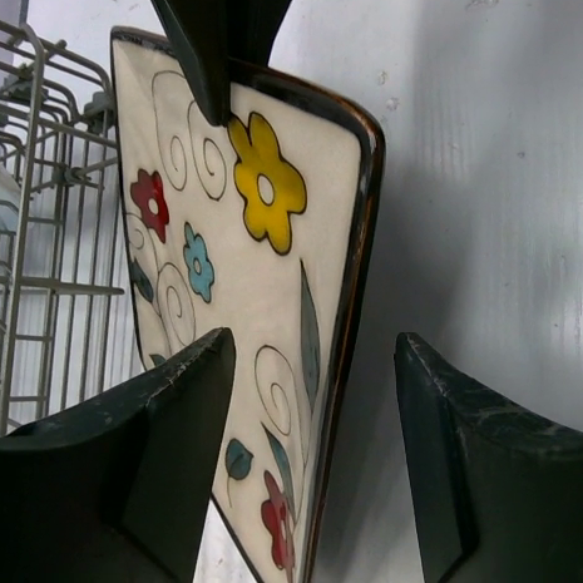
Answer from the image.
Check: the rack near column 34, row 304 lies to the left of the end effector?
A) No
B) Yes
B)
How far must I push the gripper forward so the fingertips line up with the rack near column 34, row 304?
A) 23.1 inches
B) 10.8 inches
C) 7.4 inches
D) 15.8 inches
C)
